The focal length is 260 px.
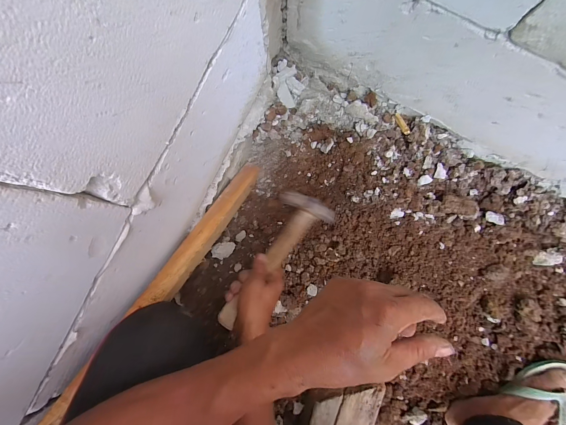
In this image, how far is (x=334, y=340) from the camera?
21.3 centimetres

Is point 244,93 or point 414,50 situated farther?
point 244,93

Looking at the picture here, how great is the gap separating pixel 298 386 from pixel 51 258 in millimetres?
237

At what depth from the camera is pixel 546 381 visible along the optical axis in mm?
500

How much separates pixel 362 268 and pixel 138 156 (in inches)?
17.94

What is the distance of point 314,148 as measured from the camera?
0.590 m

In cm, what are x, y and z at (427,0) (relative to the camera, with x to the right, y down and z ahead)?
(17.8, -26.1, 31.8)

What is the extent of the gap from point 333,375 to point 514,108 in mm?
463

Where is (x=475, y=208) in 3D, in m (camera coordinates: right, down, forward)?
(0.393, -0.008, 0.526)

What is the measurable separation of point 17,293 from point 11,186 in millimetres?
96

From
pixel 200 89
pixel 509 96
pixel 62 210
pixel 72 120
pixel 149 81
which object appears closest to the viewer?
pixel 72 120

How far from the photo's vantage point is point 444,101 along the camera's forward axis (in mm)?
443

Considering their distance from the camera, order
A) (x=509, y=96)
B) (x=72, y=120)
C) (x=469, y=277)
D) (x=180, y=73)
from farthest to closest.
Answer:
(x=469, y=277), (x=509, y=96), (x=180, y=73), (x=72, y=120)

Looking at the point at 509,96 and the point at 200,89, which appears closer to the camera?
the point at 200,89

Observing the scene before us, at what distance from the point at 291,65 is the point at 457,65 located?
312mm

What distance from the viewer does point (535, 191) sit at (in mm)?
504

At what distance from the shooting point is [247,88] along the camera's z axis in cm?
46.2

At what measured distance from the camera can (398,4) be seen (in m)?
0.339

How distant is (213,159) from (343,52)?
0.987 feet

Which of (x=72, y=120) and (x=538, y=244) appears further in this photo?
(x=538, y=244)

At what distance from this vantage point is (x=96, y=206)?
24.5 cm

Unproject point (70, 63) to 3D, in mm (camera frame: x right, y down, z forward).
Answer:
(-137, -96, 166)

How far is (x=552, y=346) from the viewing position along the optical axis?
0.531 m
